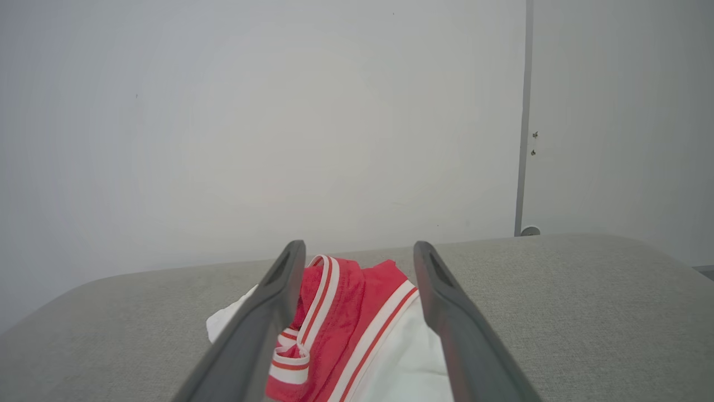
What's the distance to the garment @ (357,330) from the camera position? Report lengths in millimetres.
Somewhere near 231 mm.
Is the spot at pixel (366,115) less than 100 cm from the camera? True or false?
true
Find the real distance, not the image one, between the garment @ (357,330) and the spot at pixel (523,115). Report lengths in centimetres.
My estimate is 48.4 cm.
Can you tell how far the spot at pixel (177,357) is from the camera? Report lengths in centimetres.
Roughly 30.8 cm.
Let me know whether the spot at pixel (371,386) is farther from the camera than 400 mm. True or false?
false
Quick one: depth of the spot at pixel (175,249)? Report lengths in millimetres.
Around 684 mm.
